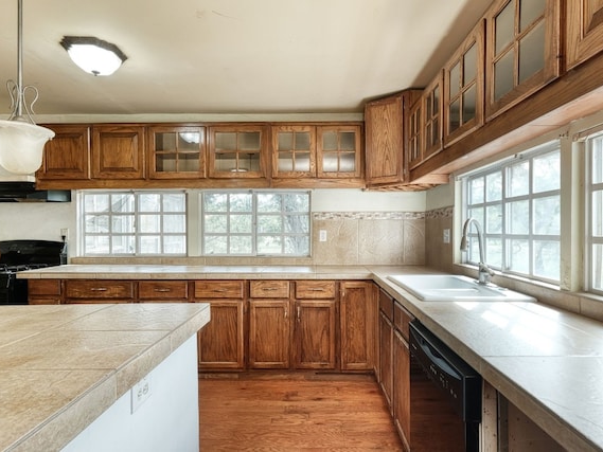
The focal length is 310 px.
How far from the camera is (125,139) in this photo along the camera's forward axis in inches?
115

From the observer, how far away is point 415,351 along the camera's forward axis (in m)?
1.38

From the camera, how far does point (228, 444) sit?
1.85 meters

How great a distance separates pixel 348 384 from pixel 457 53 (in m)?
2.40

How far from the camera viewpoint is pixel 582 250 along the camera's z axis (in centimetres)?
133

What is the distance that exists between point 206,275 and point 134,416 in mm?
1747

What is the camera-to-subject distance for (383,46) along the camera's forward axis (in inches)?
74.2

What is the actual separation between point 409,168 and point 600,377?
1.97 m

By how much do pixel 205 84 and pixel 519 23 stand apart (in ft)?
6.62

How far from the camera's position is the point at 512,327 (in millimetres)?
1119

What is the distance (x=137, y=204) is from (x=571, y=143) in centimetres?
343

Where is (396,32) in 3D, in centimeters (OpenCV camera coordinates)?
(54, -109, 175)

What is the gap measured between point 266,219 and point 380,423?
6.54ft

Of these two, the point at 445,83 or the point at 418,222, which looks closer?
the point at 445,83

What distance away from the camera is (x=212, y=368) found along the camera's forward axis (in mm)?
2614

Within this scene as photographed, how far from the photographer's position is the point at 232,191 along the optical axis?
3188 mm

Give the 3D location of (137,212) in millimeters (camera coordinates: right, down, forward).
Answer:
(-1685, -141, 3237)

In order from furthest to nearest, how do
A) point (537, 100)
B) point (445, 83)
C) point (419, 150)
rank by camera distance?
point (419, 150), point (445, 83), point (537, 100)

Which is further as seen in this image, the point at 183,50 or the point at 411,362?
the point at 183,50

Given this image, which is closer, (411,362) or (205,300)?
(411,362)

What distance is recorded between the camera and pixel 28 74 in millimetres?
2268

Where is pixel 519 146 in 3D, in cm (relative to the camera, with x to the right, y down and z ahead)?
(113, -41, 161)

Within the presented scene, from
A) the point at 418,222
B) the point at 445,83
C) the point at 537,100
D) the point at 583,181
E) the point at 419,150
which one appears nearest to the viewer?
the point at 537,100
